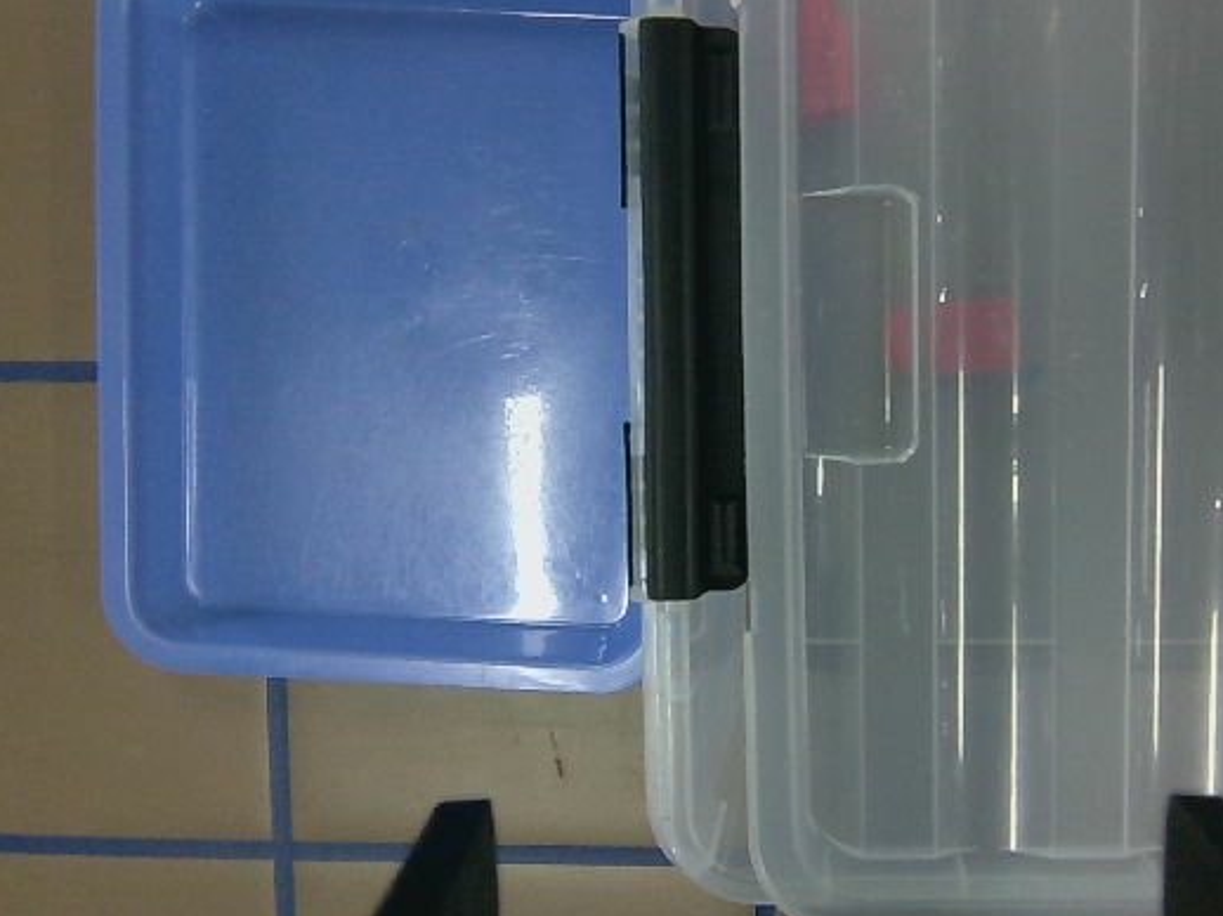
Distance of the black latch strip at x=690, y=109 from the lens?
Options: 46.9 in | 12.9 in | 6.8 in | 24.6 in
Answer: 12.9 in
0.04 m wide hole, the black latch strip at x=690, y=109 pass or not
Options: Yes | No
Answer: Yes
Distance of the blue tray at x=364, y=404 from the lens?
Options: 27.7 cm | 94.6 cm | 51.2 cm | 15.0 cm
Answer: 51.2 cm
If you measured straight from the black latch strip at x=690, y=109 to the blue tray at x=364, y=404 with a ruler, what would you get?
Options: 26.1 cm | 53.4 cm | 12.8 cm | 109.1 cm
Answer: 26.1 cm
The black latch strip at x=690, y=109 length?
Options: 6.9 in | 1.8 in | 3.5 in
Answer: 6.9 in
